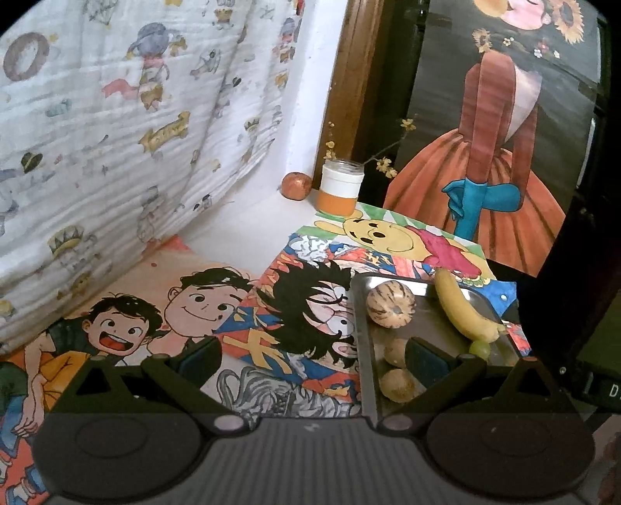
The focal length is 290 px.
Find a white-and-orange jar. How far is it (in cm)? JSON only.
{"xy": [341, 176], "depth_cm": 52.3}
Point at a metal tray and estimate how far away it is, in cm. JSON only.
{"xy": [430, 323], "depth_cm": 31.7}
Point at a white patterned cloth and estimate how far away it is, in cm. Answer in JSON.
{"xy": [136, 109], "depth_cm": 18.6}
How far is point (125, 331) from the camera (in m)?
0.217
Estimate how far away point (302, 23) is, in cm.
43.1
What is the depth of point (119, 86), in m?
0.156
